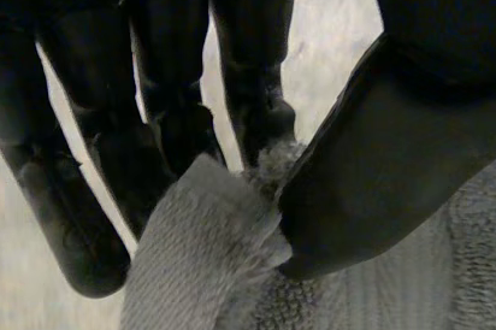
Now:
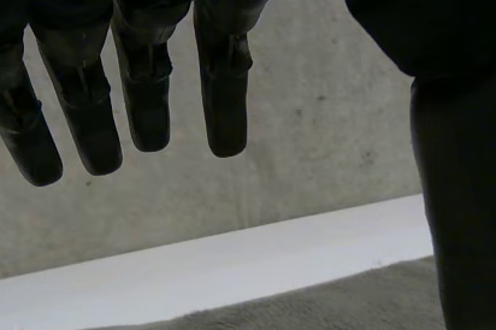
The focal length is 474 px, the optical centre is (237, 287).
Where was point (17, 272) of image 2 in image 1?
out of view
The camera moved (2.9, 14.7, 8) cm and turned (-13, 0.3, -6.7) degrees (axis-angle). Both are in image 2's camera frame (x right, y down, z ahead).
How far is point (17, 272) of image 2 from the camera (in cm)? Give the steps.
Match in image 1: out of view, so can't triangulate
Depth by eye ≈ 61.1 cm
